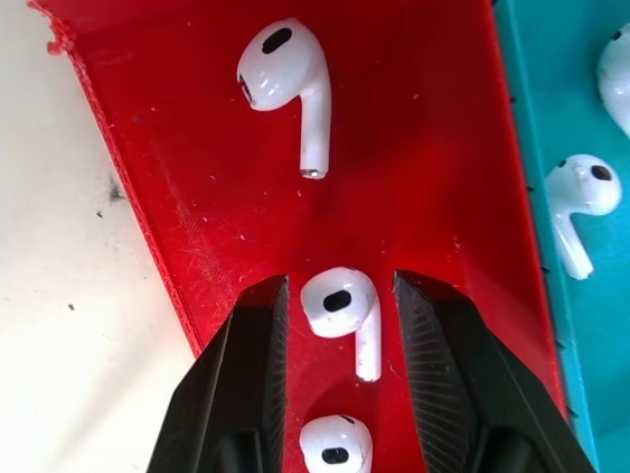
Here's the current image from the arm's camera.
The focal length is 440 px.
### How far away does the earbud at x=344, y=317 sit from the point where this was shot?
About 106 mm.

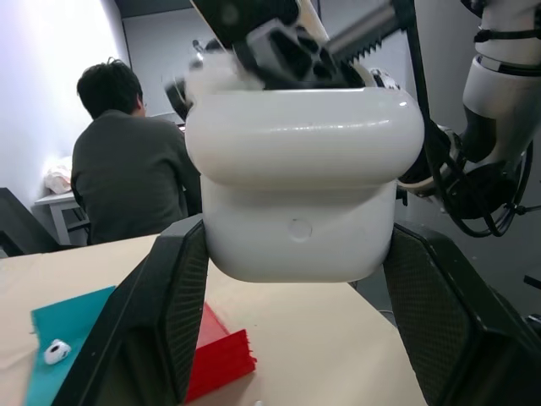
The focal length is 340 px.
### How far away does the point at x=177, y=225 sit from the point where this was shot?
About 90 mm.

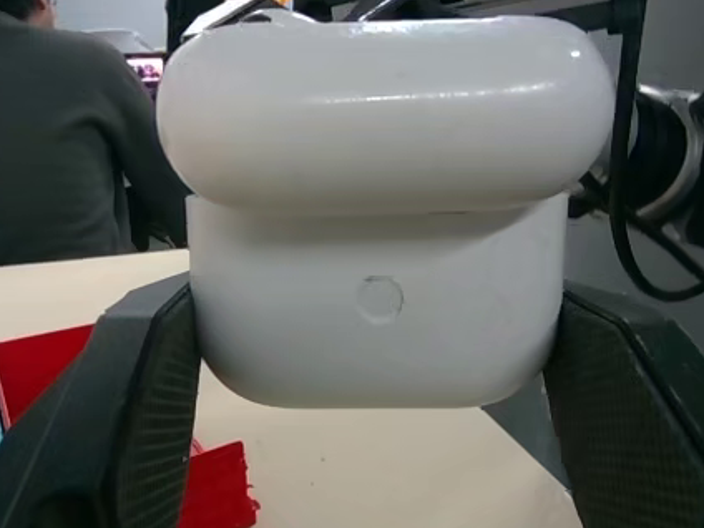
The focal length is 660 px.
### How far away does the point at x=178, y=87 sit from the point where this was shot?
About 72 mm.

